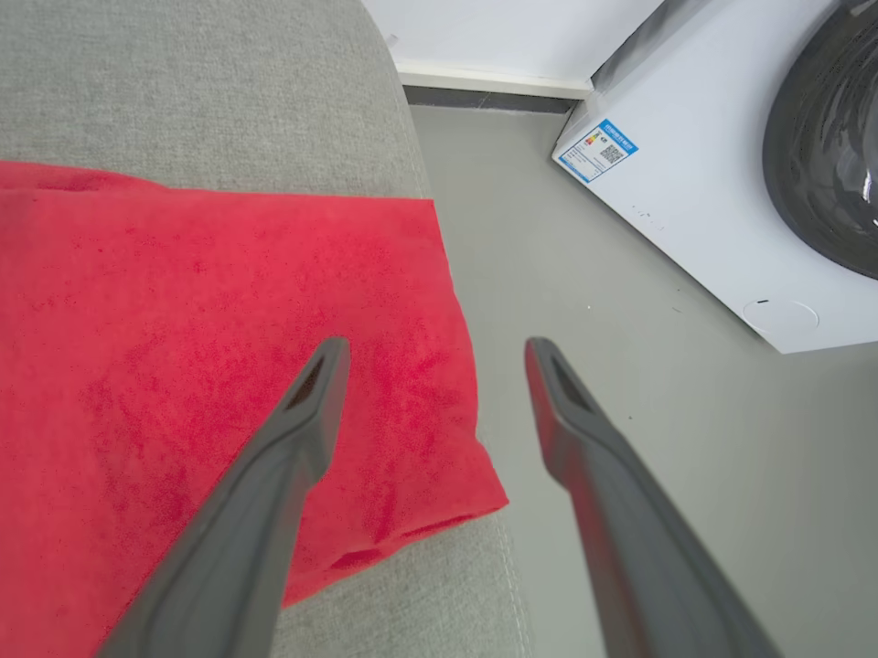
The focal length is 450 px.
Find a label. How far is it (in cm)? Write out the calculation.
Pixel: (603, 147)
Edge pixels: (573, 172), (622, 133)
Size in the image = √((622 - 573)² + (172 - 133)²) = 63 px
Real size ≈ 9.2 cm
Depth = focal length · real size / size in the image = 450 · 9.2 / 63 = 65.7 cm
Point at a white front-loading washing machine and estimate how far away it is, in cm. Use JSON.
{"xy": [794, 129], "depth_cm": 50.7}
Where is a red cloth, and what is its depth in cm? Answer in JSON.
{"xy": [94, 312], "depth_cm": 13.1}
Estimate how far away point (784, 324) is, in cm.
77.7
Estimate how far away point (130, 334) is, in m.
0.135
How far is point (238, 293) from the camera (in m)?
0.150
